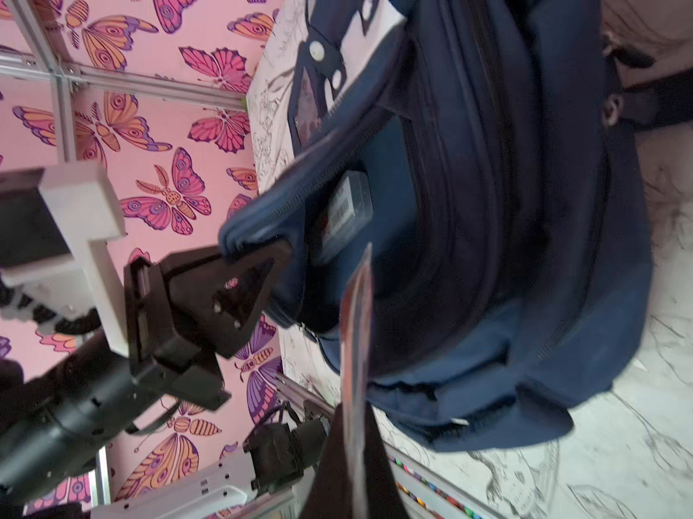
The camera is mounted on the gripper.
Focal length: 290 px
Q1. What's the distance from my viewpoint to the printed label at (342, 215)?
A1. about 232 millimeters

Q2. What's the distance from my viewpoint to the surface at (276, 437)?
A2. about 480 millimeters

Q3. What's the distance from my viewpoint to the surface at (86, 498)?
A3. about 610 millimeters

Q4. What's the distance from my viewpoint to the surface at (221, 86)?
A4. about 784 millimeters

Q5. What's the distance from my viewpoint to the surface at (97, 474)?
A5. about 603 millimeters

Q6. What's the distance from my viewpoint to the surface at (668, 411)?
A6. about 163 millimeters

